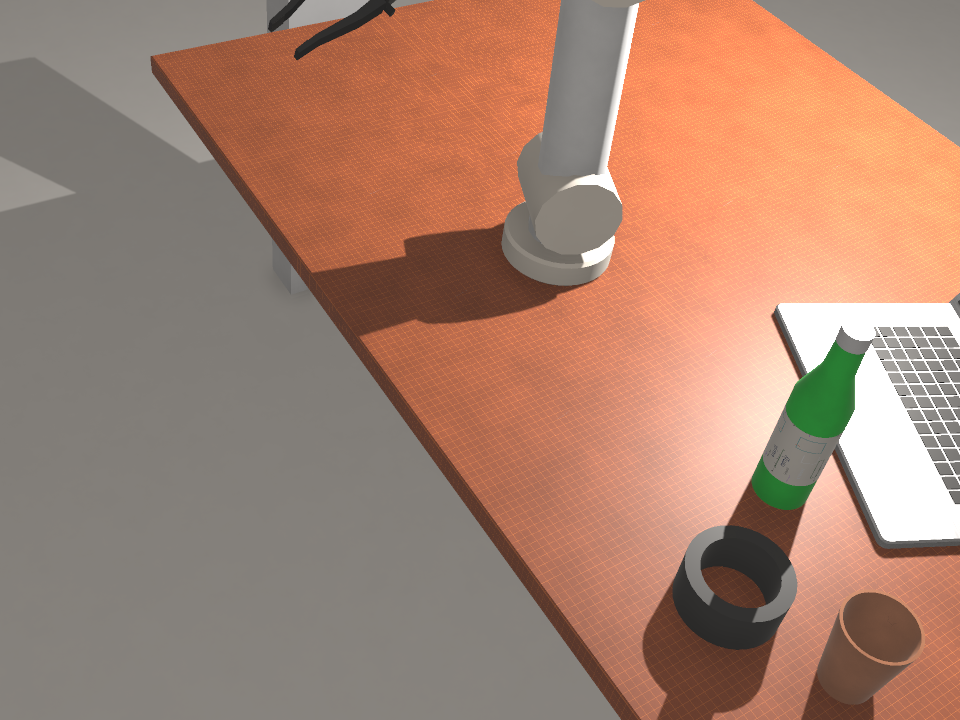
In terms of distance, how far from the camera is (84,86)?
3006mm

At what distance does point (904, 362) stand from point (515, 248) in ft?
1.563

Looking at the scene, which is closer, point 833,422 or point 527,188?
point 833,422

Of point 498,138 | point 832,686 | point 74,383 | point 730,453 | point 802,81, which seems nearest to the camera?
point 832,686

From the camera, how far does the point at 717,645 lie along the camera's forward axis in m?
1.016

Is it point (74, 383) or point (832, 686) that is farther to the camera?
point (74, 383)

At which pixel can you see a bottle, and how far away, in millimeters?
[812, 421], 1046 millimeters

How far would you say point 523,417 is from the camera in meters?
1.185

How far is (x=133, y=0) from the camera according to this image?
3347 mm

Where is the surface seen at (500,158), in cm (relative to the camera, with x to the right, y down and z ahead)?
(2.8, -27.5, 151.1)

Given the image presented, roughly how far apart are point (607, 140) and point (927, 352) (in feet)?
1.514

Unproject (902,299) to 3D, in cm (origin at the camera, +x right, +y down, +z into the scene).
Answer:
(53.4, -7.6, 139.9)

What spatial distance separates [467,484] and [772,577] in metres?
0.307

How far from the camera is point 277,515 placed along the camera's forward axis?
210.4 centimetres

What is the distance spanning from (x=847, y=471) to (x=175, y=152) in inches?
84.49

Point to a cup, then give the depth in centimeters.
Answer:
[875, 635], 99.5 centimeters

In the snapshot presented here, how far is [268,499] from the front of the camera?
2.128 metres

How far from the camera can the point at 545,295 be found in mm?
1326

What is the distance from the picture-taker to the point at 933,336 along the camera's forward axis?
1.338 m
